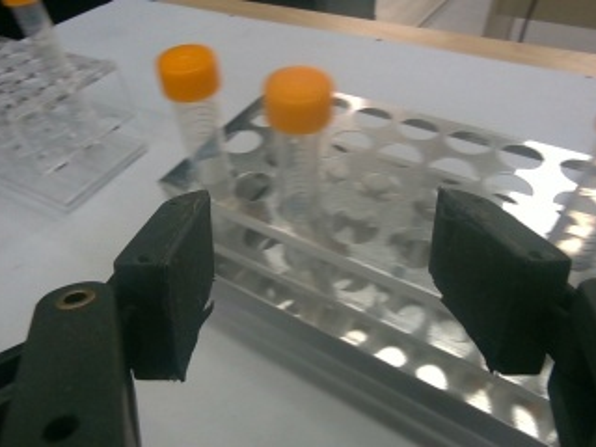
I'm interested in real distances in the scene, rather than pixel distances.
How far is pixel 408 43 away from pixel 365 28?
99 millimetres

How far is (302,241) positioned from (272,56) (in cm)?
32.7

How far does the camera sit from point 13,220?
0.881 ft

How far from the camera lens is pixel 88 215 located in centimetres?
26.9

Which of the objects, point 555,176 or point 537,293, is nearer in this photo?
point 537,293

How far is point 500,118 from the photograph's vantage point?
12.72 inches

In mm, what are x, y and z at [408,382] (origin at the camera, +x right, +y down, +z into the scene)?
(49, 70, 178)

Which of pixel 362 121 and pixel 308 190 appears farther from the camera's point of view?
pixel 362 121

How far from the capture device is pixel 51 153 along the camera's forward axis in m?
0.268

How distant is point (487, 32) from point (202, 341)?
160.9 cm

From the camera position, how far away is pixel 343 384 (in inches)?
7.28

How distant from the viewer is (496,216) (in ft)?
0.288

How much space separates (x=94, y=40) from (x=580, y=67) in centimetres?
53.3

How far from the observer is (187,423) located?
0.176 m

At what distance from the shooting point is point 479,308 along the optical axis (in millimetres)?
86

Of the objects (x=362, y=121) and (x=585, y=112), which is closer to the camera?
(x=362, y=121)

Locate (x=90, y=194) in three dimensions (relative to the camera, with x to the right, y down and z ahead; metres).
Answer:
(-0.147, -0.020, 0.283)
